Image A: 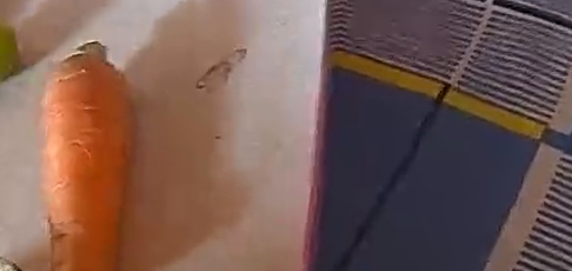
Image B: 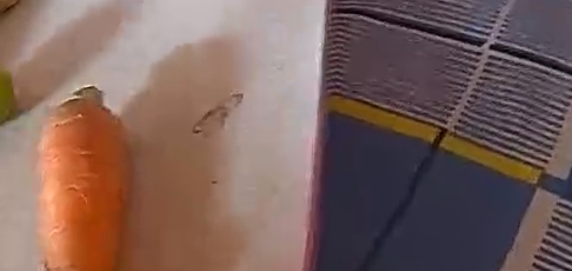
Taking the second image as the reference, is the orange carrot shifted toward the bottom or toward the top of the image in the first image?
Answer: Toward the top
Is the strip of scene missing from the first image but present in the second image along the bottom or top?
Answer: Top
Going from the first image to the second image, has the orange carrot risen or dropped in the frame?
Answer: Dropped
